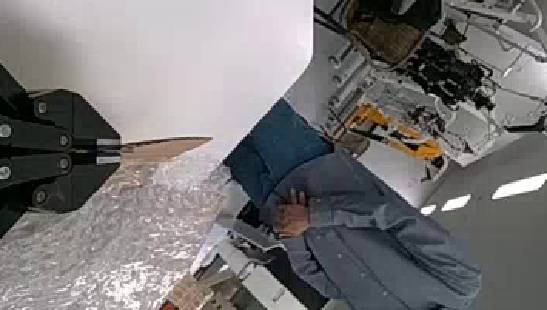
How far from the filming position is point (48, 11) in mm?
227

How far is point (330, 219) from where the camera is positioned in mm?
988

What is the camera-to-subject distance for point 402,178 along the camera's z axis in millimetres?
7417

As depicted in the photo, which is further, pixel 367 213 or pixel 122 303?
pixel 367 213

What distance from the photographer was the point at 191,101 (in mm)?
431

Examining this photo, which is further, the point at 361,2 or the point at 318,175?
the point at 361,2

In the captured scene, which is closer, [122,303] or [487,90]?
[122,303]

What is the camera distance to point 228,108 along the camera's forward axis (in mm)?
519

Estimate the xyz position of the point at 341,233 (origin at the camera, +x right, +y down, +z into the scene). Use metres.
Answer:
(0.206, 0.242, 1.040)

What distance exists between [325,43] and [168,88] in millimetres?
3066

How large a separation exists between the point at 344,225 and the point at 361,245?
0.077 m

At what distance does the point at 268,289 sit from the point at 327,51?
25.232 ft

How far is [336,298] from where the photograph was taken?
1214 millimetres

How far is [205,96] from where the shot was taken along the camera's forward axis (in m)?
0.449

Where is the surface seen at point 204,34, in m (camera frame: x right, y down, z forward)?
(-0.078, -0.135, 0.369)

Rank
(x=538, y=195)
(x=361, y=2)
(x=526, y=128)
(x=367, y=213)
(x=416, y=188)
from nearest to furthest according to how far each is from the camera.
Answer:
(x=367, y=213), (x=361, y=2), (x=526, y=128), (x=538, y=195), (x=416, y=188)

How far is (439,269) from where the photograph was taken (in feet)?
3.154

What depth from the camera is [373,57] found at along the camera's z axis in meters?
2.037

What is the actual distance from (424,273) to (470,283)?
0.387 feet

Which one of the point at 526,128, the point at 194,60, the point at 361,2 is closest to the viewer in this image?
the point at 194,60

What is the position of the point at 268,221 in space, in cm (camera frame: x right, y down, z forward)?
(-1.8, 22.9, 115.6)

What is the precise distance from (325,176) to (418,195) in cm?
722.7

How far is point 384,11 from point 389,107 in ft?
10.345
